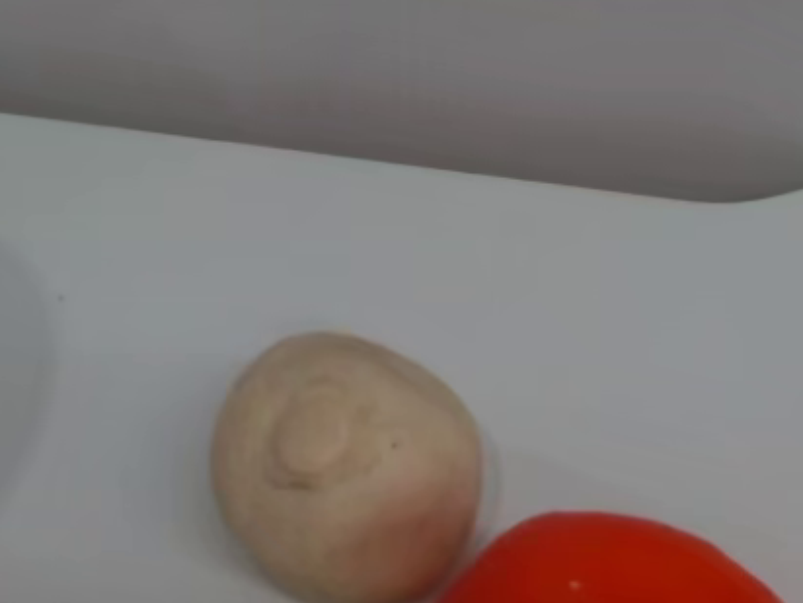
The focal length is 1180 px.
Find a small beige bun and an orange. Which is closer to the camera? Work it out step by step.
Small beige bun: pixel (344, 467), depth ≈ 24.7 cm
Orange: pixel (607, 600), depth ≈ 22.1 cm
Comparison: 22.1 < 24.7
Closer: orange
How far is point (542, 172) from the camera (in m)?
0.379
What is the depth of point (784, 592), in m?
0.258
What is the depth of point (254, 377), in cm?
26.5
